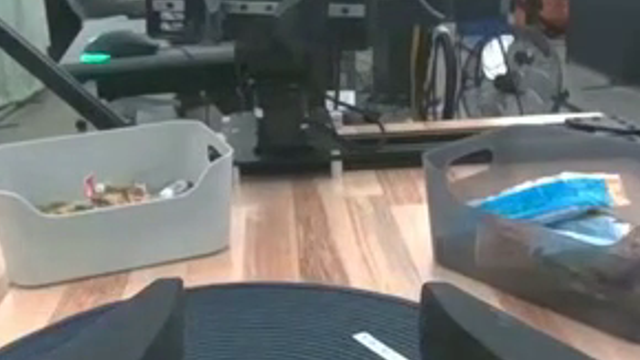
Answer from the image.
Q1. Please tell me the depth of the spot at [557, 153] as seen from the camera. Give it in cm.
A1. 60.1 centimeters

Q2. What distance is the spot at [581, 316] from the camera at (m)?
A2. 0.472 meters

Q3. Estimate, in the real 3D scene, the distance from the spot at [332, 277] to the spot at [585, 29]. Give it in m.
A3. 4.926 meters

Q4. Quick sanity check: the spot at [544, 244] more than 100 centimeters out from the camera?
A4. nope

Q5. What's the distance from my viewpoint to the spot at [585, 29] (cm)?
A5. 501.7 centimeters

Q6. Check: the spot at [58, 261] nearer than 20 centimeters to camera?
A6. nope

